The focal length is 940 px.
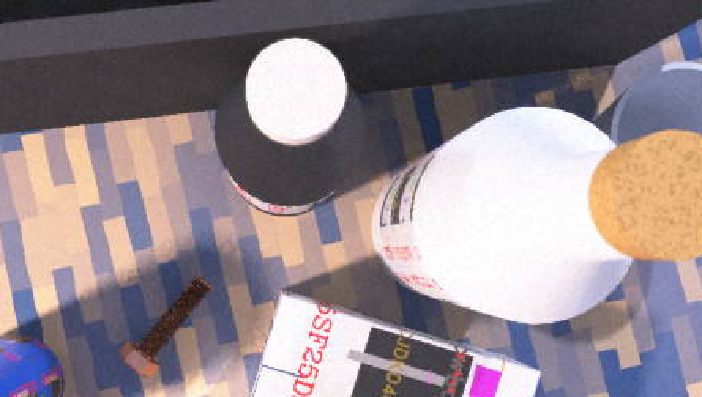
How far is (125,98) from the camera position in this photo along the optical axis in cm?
44.0

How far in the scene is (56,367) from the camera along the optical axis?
479 mm

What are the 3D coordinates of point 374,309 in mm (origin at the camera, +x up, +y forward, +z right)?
(-60, 510, 13)

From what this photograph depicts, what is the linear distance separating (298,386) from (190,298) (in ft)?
0.29

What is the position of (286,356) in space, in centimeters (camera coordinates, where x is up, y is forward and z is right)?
(-7.3, 43.5, -3.0)

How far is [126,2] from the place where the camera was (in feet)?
1.66

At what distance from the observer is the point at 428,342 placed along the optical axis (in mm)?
441

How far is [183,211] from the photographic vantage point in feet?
1.66

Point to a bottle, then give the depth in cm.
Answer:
[549, 213], 26.3 cm

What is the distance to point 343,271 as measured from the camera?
0.51 m

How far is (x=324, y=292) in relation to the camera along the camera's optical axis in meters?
0.51

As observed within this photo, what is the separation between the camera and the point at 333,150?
0.34 m
